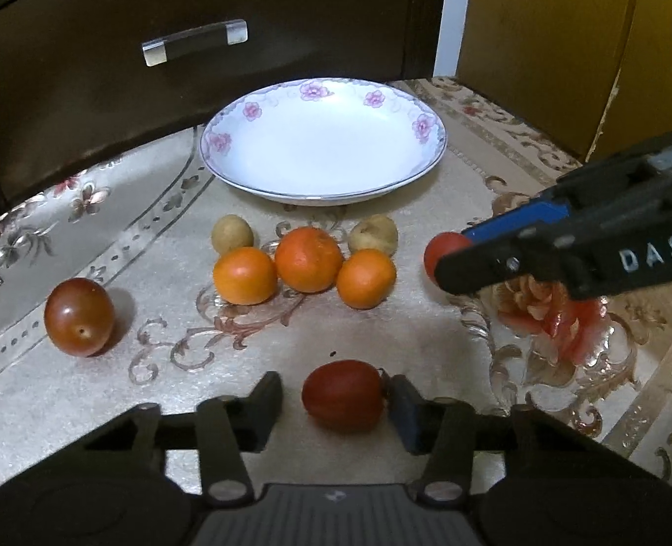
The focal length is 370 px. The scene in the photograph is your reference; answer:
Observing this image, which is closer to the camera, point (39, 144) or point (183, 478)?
point (183, 478)

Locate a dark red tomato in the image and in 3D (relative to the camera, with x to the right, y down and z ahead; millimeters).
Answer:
(79, 317), at (-128, 20, 150)

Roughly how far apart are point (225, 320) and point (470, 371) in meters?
0.130

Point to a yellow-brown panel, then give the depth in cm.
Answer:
(543,29), 56.8 cm

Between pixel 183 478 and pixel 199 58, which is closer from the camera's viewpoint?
pixel 183 478

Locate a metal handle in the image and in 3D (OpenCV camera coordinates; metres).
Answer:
(194, 44), at (-0.116, -0.192, 0.246)

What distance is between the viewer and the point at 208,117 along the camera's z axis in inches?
12.52

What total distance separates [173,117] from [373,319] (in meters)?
0.266

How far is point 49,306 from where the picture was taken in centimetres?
14.7

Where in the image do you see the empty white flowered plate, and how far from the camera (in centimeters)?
(423, 127), 27.2 centimeters

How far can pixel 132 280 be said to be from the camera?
0.670 feet

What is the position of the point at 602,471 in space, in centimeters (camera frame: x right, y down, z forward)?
(5.4, 3.9, 5.1)

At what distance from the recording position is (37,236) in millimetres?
229

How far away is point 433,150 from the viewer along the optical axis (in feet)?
0.789

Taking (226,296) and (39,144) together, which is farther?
(39,144)

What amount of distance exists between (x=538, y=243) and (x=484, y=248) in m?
0.024

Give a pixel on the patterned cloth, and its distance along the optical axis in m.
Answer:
(553, 349), 0.176 m

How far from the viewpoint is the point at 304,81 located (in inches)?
12.23

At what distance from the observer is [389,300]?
0.199 meters

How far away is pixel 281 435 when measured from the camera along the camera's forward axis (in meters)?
0.150

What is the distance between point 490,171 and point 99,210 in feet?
1.043

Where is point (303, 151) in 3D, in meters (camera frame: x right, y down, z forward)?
(-0.026, -0.096, 0.278)
